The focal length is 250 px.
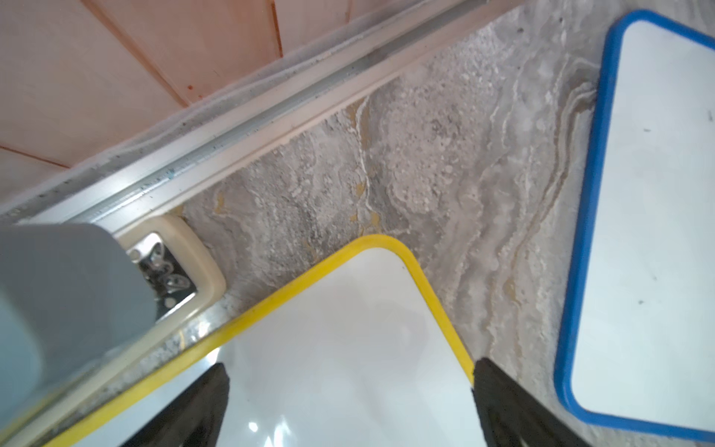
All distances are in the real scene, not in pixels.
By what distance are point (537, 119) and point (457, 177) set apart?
0.055 metres

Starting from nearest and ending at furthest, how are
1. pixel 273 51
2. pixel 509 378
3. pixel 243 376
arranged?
pixel 509 378, pixel 243 376, pixel 273 51

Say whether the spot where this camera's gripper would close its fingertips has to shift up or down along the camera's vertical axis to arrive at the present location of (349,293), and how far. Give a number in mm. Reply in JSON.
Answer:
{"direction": "up", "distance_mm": 22}

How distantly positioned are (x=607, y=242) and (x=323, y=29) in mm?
187

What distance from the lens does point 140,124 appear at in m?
0.126

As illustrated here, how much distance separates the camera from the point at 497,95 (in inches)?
5.26

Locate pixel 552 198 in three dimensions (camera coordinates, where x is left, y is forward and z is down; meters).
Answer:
(-0.108, 0.134, -0.015)

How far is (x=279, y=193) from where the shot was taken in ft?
0.384

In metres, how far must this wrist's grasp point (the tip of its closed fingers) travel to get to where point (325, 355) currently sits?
0.023

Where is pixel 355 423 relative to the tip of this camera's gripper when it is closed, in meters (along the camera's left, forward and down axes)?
(-0.002, 0.021, 0.034)

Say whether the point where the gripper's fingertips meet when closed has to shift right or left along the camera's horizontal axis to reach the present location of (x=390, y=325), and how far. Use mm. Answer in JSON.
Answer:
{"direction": "right", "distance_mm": 19}

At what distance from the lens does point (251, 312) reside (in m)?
0.109

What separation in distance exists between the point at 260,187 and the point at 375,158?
2.23 inches

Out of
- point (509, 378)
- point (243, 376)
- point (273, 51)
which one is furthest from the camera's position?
point (273, 51)

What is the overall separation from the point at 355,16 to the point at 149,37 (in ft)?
0.315

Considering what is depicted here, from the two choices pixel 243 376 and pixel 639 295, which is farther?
pixel 639 295

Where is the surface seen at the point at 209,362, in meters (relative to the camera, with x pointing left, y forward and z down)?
(0.061, 0.108, 0.054)

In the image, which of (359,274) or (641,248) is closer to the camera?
(359,274)

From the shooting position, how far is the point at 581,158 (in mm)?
137

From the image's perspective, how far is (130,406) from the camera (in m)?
0.103

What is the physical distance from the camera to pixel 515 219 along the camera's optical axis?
0.131 meters

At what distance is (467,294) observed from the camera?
12.7 centimetres

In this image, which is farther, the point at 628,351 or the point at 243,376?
the point at 628,351

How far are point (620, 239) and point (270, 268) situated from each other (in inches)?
7.37

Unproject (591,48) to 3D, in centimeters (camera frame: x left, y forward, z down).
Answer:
(-13.5, 14.0, -9.5)

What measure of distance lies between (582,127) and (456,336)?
0.422 ft

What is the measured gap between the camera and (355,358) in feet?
0.383
